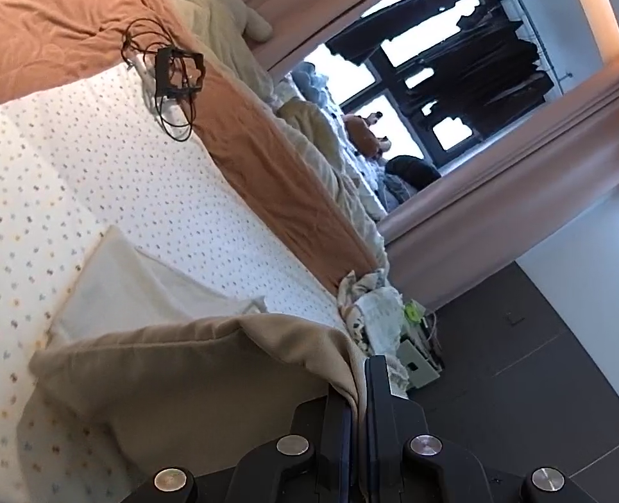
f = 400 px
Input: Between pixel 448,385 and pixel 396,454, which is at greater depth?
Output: pixel 448,385
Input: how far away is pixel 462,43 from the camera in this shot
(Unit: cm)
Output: 202 cm
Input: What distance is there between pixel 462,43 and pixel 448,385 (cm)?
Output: 202 cm
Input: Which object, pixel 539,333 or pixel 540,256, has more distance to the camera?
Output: pixel 540,256
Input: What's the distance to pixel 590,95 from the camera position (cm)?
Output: 160 cm
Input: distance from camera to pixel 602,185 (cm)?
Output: 194 cm
